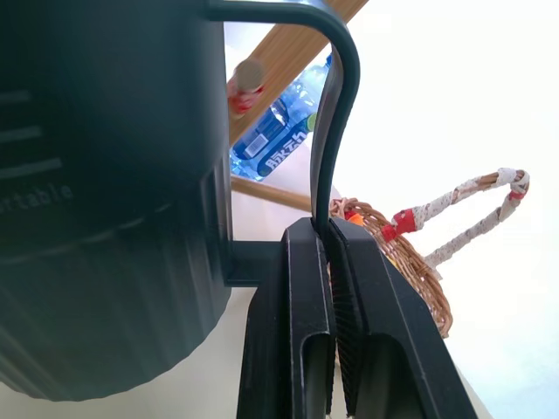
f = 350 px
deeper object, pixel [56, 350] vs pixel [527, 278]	pixel [527, 278]
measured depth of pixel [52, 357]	86 mm
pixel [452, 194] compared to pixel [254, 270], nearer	pixel [254, 270]
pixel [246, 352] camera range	60 mm
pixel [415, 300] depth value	65 mm
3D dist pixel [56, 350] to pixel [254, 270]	55 mm
